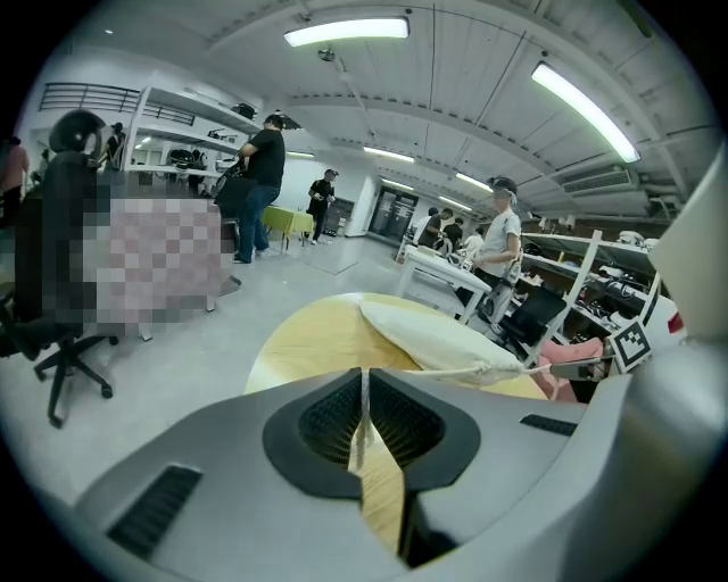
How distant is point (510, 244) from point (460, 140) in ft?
9.208

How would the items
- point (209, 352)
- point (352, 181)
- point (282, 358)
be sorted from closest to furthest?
1. point (282, 358)
2. point (209, 352)
3. point (352, 181)

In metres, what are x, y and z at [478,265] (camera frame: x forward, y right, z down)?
(1.340, 0.989, -0.181)

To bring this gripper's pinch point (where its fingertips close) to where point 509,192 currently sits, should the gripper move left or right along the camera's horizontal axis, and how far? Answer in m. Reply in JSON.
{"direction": "right", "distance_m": 1.237}

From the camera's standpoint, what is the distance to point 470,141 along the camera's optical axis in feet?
7.530

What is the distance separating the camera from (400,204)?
16.618 ft

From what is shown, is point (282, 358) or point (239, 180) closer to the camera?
point (282, 358)

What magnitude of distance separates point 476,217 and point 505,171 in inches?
87.11

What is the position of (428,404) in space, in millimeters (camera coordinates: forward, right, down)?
(67, 29, 54)

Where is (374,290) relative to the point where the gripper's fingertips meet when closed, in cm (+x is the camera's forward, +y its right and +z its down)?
(237.8, 13.4, 0.9)

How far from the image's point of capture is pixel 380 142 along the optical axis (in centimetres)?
370.3

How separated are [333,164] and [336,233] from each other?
2.333 m

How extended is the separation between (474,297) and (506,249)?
0.576m

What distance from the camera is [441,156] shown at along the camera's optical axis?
332.5 cm

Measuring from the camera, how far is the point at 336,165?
4896 millimetres

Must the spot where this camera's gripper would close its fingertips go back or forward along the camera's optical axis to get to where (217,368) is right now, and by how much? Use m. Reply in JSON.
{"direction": "forward", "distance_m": 0.629}

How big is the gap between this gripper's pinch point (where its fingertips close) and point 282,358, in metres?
0.157

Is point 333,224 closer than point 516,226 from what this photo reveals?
No

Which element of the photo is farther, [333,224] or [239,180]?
[333,224]

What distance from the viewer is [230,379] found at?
2.390 feet

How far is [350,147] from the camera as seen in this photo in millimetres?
4151

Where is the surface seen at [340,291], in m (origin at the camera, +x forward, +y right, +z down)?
(2.126, -0.304, 0.068)

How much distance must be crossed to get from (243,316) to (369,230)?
5023 millimetres

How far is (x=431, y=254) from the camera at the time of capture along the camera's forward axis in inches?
56.85

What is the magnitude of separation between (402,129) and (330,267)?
322.5cm

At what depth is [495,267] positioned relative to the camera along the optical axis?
1.272 metres

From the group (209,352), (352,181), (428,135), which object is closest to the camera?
(209,352)
